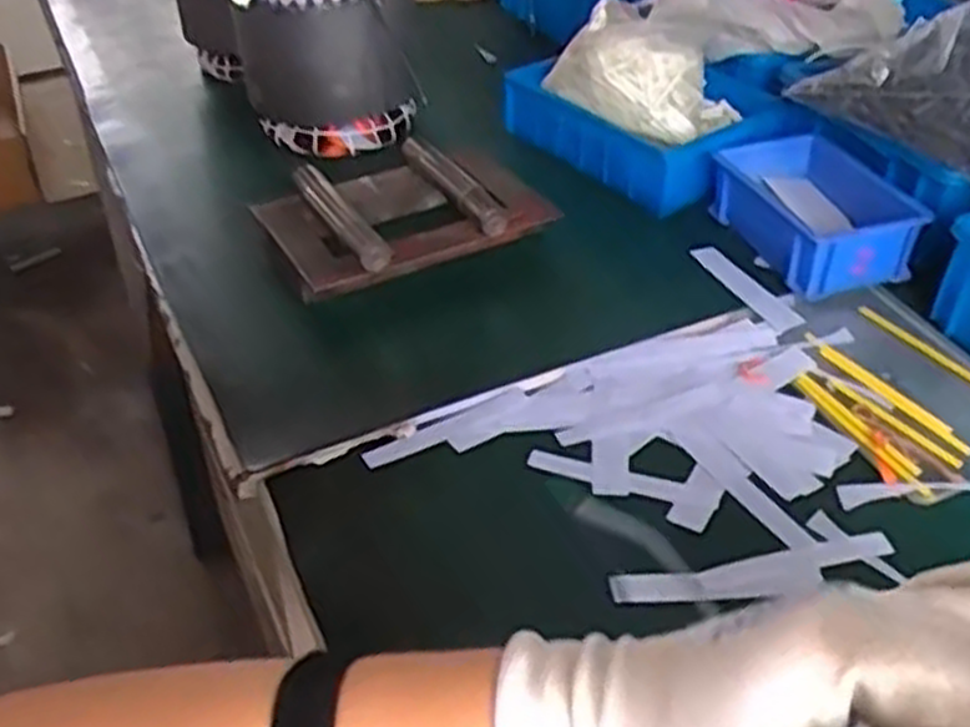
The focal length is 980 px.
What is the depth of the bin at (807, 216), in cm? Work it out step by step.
Edge pixels: (720, 151), (905, 277)
True size: about 16.7 cm
Size in the image = sqrt((905 - 720)^2 + (277 - 151)^2) = 224 px
Depth = focal length * true size / size in the image = 980 * 16.7 / 224 = 73.1 cm
